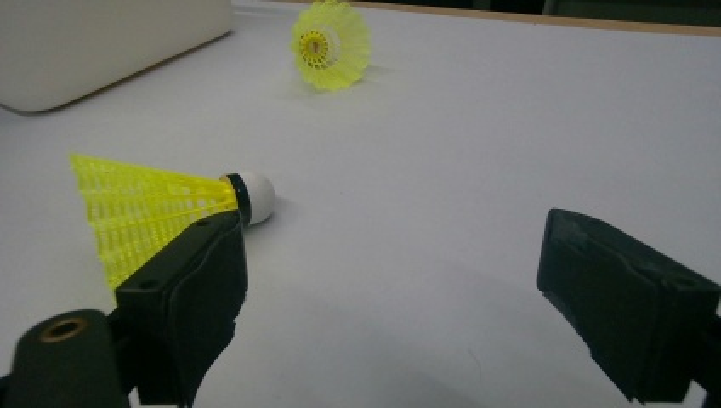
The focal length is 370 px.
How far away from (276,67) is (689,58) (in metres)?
0.348

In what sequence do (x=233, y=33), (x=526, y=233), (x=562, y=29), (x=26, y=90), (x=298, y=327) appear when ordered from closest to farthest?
1. (x=298, y=327)
2. (x=526, y=233)
3. (x=26, y=90)
4. (x=562, y=29)
5. (x=233, y=33)

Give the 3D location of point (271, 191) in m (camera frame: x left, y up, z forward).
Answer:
(0.044, 0.006, 0.183)

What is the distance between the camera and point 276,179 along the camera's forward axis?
0.708 feet

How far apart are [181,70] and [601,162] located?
14.06 inches

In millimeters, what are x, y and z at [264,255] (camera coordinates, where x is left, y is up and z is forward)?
(45, -24, 173)

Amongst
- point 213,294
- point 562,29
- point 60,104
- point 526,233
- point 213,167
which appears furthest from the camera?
point 562,29

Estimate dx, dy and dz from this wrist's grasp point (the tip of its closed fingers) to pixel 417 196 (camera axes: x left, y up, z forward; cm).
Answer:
(-2.2, 1.0, 8.4)

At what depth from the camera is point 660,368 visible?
0.065 metres

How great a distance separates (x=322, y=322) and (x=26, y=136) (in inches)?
11.36

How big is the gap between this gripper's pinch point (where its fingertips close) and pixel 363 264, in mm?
57

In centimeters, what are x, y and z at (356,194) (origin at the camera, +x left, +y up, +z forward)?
(0.2, 0.5, 20.1)

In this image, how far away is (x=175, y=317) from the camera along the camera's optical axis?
0.062 meters

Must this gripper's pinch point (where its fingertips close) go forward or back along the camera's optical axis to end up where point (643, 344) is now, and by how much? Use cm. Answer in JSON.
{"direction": "back", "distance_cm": 4.7}

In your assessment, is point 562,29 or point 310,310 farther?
point 562,29

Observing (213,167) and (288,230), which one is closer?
(288,230)

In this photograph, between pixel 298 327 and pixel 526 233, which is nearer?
pixel 298 327

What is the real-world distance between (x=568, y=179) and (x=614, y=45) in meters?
0.217

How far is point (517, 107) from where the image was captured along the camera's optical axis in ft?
0.848

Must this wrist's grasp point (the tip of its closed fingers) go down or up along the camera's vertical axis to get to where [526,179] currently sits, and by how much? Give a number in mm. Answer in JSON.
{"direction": "up", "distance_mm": 20}

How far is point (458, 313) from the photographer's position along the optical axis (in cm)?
14.4

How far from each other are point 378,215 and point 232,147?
4.66 inches

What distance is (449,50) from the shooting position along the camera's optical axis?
1.134 feet

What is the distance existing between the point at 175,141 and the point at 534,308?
241 mm

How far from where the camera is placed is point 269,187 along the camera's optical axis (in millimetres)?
183

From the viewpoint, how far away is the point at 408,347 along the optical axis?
13.5 cm

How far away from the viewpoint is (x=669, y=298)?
0.200 ft
